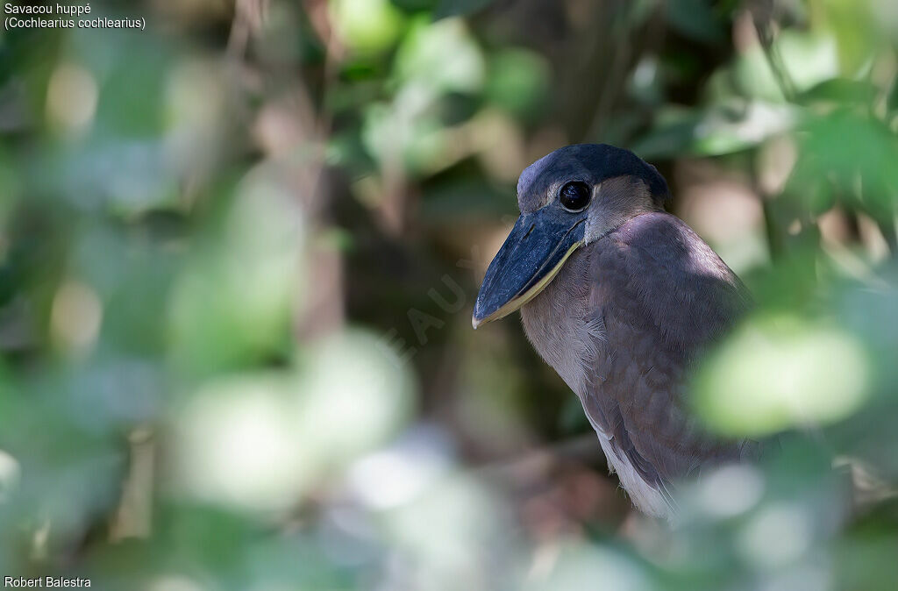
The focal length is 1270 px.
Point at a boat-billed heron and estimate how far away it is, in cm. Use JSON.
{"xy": [618, 308], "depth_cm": 95.1}
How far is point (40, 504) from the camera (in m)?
0.85
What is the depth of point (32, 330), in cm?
110.8
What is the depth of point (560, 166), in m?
0.98
